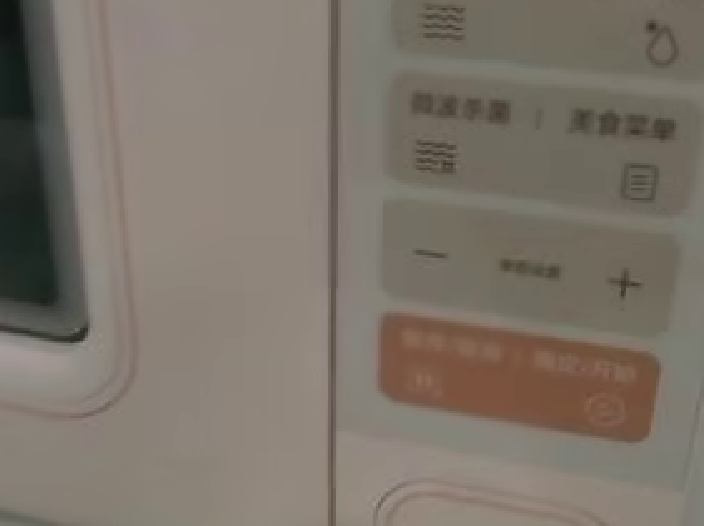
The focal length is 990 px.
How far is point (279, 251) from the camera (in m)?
0.213
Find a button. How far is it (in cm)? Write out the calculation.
Position in the image: (549, 271)
Opposite edges: (384, 246), (673, 289)
Span in pixels = √((673 − 384)² + (289 − 246)²) = 292 px
Real span ≈ 5.8 cm
Depth = focal length × real span ÷ span in pixels = 990 × 5.8 ÷ 292 = 19.7 cm
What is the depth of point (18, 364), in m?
0.250
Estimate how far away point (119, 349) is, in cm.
23.8
